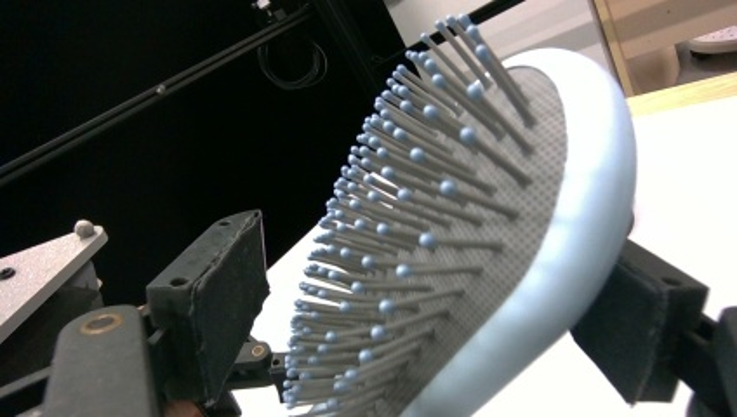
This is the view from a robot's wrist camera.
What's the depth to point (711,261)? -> ~19.8 centimetres
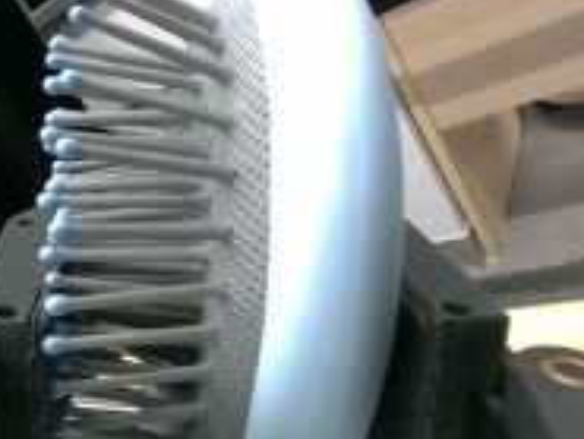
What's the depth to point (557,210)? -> ~167.0 centimetres
